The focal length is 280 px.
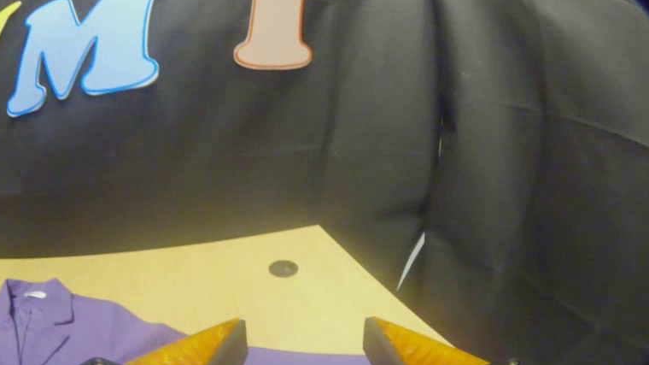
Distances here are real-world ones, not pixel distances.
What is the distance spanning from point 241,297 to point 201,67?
437 mm

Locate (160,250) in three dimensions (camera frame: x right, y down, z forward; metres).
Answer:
(-0.309, 0.139, 0.455)

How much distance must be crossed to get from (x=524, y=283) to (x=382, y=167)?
1.418 feet

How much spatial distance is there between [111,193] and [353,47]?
586mm

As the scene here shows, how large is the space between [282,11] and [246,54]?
5.22 inches

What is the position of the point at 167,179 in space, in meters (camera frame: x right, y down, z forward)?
(-0.276, -0.013, 0.448)

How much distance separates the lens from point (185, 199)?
0.473m

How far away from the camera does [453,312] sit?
56.3 centimetres

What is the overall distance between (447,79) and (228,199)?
0.549m

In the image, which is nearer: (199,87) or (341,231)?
(199,87)

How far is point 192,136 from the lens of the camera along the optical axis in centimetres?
45.3

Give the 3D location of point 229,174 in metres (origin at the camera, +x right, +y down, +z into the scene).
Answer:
(-0.175, -0.020, 0.503)

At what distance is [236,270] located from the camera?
425 millimetres

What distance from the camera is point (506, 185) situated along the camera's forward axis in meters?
0.483

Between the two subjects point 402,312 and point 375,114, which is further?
point 375,114

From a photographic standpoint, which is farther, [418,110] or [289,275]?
[418,110]

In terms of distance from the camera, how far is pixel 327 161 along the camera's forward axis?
1.942ft

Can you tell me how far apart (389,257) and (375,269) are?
5.0 cm

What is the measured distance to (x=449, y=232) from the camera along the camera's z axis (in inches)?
23.04

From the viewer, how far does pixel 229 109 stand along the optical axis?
475 millimetres

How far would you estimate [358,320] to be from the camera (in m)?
0.333
